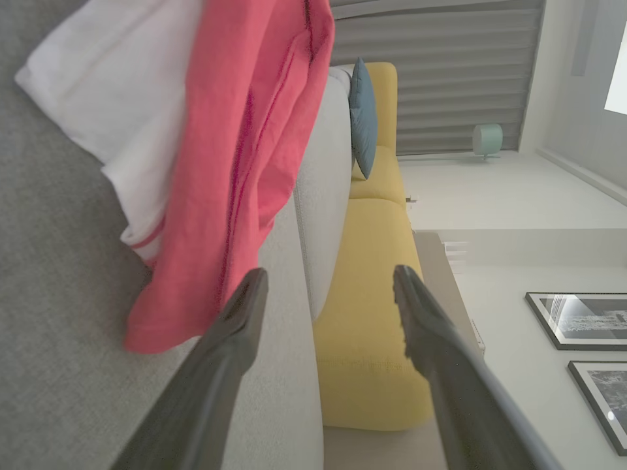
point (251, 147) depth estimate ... 6 inches
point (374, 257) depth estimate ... 47 inches
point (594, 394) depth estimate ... 46 inches
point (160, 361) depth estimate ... 7 inches
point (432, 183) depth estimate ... 110 inches
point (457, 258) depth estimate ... 79 inches
